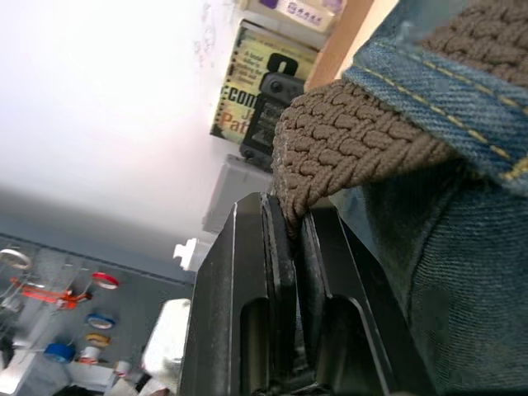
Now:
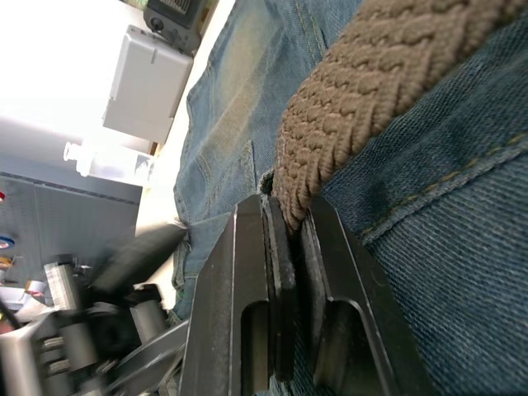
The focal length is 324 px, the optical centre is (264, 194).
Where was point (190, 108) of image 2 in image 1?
hidden
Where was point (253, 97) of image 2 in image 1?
hidden
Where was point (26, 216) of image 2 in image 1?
[129, 301]
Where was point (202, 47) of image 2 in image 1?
hidden
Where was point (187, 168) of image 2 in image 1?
hidden
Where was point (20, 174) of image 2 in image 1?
[132, 266]
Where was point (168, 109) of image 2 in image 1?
hidden
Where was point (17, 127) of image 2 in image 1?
[134, 227]
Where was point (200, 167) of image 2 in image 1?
hidden
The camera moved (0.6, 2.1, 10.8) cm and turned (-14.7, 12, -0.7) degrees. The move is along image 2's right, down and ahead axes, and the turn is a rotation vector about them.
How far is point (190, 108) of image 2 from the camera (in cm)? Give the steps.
Same point in image 1: hidden, so can't triangulate
Estimated depth ≈ 44.7 cm
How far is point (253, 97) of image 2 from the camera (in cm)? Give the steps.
Same point in image 1: hidden, so can't triangulate
Estimated depth ≈ 23.8 cm
